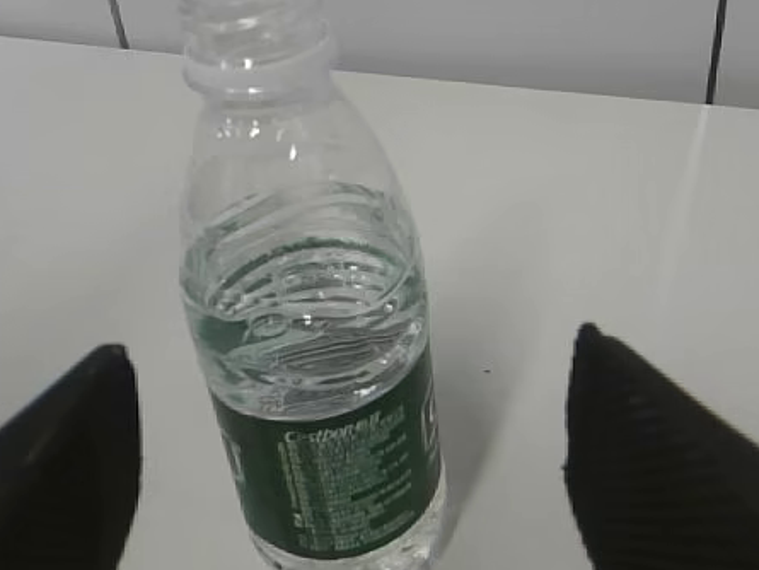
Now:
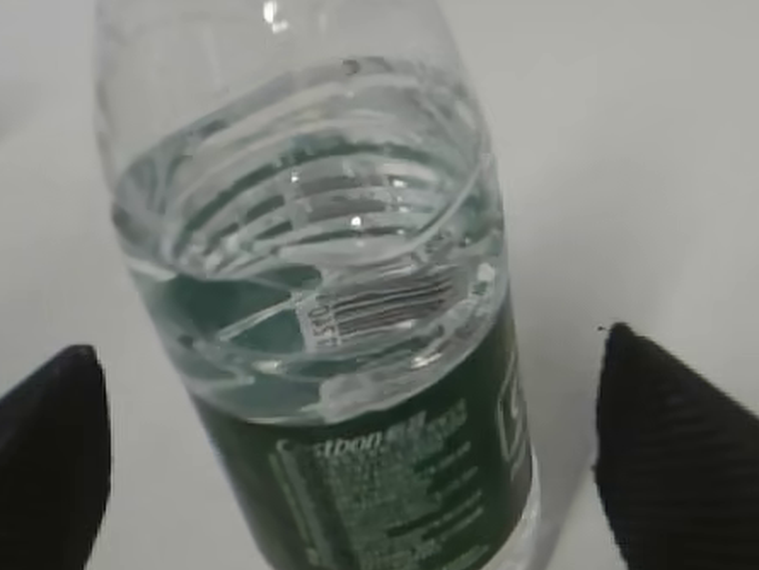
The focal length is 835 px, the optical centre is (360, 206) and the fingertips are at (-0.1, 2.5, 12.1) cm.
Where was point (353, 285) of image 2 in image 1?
[330, 331]
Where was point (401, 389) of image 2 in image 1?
[362, 399]
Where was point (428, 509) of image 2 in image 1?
[378, 480]
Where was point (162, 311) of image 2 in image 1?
[202, 338]
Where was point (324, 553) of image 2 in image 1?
[307, 516]
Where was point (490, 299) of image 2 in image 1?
[415, 346]
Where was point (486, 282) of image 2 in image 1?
[414, 334]
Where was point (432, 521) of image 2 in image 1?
[380, 489]
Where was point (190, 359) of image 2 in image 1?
[219, 375]
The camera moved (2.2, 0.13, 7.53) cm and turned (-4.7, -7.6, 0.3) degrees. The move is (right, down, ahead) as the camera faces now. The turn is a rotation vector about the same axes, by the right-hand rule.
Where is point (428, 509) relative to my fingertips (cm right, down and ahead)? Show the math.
In image 1: (378, 480)
Lens distortion: small
Corrected for the turn = (378, 480) rotated by (4.7, 7.6, -0.3) degrees = (489, 408)
Shift in y = 408 - 509 = -101 px
Pixels from centre = 408 - 206 = 202 px
Depth = (focal length · move down - pixels from centre · move ahead) / shift = (835 · 0.13 - 202 · 7.53) / (-101) = (108.55 - 1521.06) / (-101) = -1412.51 / (-101) = 14.0 cm
Right of the camera = (x - centre x) · depth / focal length = (428 - 360) · 14.0 / 835 = 1.1 cm
Down from the camera = (y - centre y) · depth / focal length = (509 - 206) · 14.0 / 835 = 5.1 cm
Offset = (right, down, depth) - fingertips = (1.1, 5.1, 14.0) - (-0.1, 2.5, 12.1) = (1.2, 2.6, 1.9) cm
Would closing now pinch that exact spot? no
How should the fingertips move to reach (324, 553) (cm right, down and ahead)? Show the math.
In image 1: (307, 516)
Lens distortion: small
Corrected for the turn = (307, 516) rotated by (4.7, 7.6, -0.3) degrees = (419, 440)
Shift in y = 440 - 553 = -113 px
Pixels from centre = 440 - 206 = 234 px
Depth = (focal length · move down - pixels from centre · move ahead) / shift = (835 · 0.13 - 234 · 7.53) / (-113) = (108.55 - 1762.02) / (-113) = -1653.47 / (-113) = 14.6 cm
Right of the camera = (x - centre x) · depth / focal length = (324 - 360) · 14.6 / 835 = -0.6 cm
Down from the camera = (y - centre y) · depth / focal length = (553 - 206) · 14.6 / 835 = 6.1 cm
Offset = (right, down, depth) - fingertips = (-0.6, 6.1, 14.6) - (-0.1, 2.5, 12.1) = (-0.5, 3.6, 2.5) cm
Would closing now pinch that exact spot? no
